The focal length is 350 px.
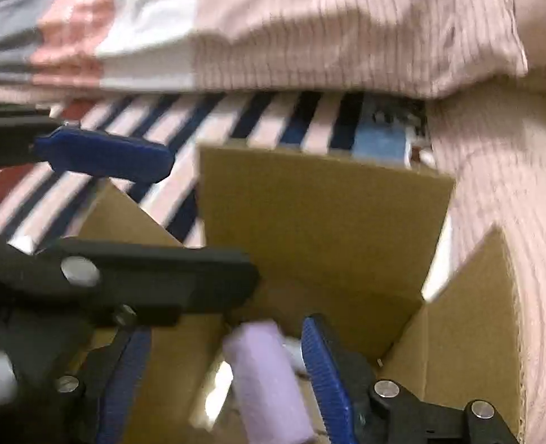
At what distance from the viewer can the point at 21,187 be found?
1.236 ft

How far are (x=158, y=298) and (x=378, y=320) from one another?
0.164 metres

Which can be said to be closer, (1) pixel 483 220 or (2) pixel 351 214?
(2) pixel 351 214

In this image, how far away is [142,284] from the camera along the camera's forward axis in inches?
2.92

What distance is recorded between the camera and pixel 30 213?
1.143 feet

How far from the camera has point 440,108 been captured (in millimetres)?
421

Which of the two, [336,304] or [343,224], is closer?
[343,224]

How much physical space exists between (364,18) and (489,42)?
147 millimetres

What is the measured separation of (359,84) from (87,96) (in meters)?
0.431

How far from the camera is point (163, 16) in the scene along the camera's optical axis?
413 mm

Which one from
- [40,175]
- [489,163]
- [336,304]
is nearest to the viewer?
[336,304]

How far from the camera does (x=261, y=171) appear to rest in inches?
6.55

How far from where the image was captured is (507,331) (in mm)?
100

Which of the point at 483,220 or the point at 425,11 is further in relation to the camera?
the point at 425,11

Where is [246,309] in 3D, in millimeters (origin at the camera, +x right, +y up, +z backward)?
(-18, -60, -235)

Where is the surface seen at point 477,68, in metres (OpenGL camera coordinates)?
(0.218, 0.157, -0.290)

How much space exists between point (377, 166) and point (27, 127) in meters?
0.148

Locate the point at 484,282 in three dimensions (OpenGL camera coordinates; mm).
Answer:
(89, -24, -124)

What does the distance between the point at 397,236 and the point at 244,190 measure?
80 mm

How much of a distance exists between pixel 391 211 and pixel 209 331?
148mm

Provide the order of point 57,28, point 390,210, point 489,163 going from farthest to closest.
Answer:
1. point 57,28
2. point 489,163
3. point 390,210

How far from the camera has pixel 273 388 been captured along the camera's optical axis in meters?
0.206

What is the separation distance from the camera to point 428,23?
0.326 metres
